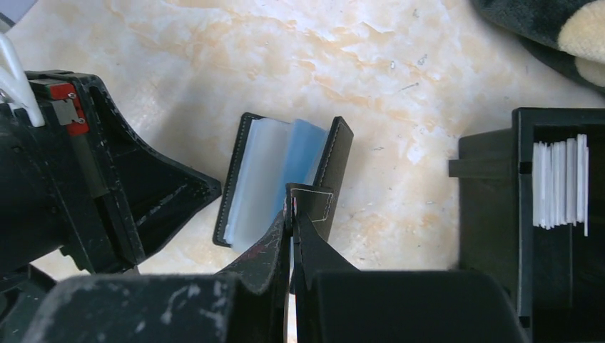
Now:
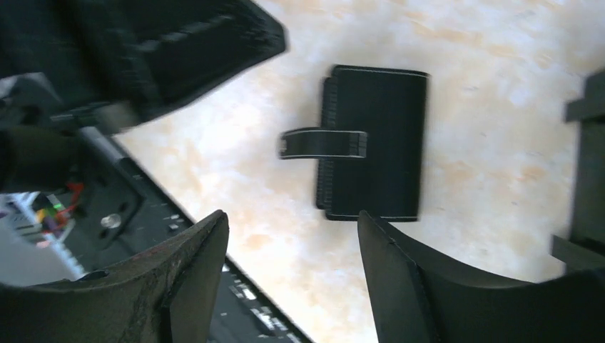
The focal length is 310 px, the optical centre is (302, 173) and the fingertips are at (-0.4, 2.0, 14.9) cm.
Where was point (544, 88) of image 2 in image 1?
[432, 147]
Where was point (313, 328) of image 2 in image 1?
out of view
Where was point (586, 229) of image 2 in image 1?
[471, 261]
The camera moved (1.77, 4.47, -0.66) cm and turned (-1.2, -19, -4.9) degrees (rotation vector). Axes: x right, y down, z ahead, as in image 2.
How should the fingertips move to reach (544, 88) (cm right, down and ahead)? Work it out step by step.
In image 1: (432, 147)
Lens distortion: small
With the camera's turn undone = (432, 147) rotated by (1.2, 19, 4.9) degrees = (582, 152)
Parallax in y = 152 - 88 = 64 px
Pixels from centre = 152 - 173 = -21 px
Depth = (focal length × move down - pixels from centre × move ahead) / parallax = (310 × 4.47 - (-21) × (-0.66)) / 64 = (1385.7 - 13.86) / 64 = 1371.84 / 64 = 21.4 cm
Right of the camera ≈ 16.9 cm
Down from the camera ≈ -5.9 cm
From the fingertips = (right, down, depth) - fingertips = (16.9, -5.9, 21.4) - (-0.4, 2.0, 14.9) = (17.3, -7.9, 6.5) cm
Is that point where the fingertips would close? no
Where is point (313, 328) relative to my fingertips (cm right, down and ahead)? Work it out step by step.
In image 1: out of view, so can't triangulate
Depth by eye ≈ 25.7 cm
Right of the camera = (x - centre x) × depth / focal length = (313 - 302) × 25.7 / 310 = 0.9 cm
Down from the camera = (y - centre y) × depth / focal length = (328 - 173) × 25.7 / 310 = 12.8 cm
From the fingertips = (right, down, depth) - fingertips = (0.9, 12.8, 25.7) - (-0.4, 2.0, 14.9) = (1.3, 10.8, 10.8) cm
Is that point where the fingertips would close? no
